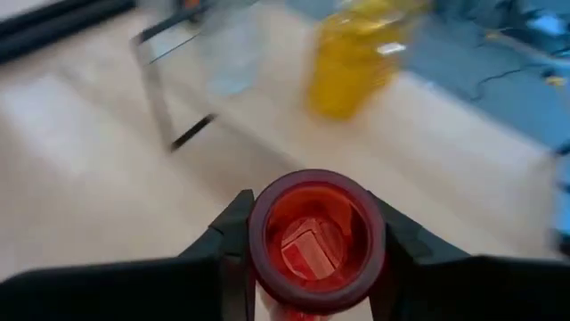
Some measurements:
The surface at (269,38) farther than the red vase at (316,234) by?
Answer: 0.259 metres
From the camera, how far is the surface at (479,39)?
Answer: 2.297 metres
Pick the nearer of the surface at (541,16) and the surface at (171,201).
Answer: The surface at (171,201)
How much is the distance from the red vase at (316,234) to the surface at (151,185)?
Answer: 0.350 metres
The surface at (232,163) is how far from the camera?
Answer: 0.412 metres
